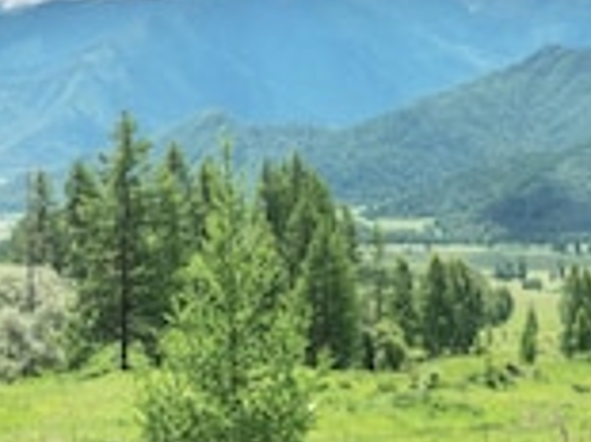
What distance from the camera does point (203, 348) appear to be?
56.1 ft

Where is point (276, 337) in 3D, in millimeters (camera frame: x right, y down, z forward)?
(-273, 1536, 17231)

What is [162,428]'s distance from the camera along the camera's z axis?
17513 mm

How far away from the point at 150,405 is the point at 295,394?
2.03 metres

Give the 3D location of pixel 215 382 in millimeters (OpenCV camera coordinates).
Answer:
(-1074, 2136, 17153)

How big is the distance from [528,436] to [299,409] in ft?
100

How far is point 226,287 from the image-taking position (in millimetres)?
17329

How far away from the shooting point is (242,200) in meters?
18.0

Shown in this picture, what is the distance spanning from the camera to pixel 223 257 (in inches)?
694

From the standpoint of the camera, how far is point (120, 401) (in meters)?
63.2

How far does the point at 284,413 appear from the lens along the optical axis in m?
17.1

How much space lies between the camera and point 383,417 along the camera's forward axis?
5638cm

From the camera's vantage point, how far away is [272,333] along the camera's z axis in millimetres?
17246

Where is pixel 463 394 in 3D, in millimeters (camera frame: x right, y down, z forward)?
(8233, 8634, 65318)
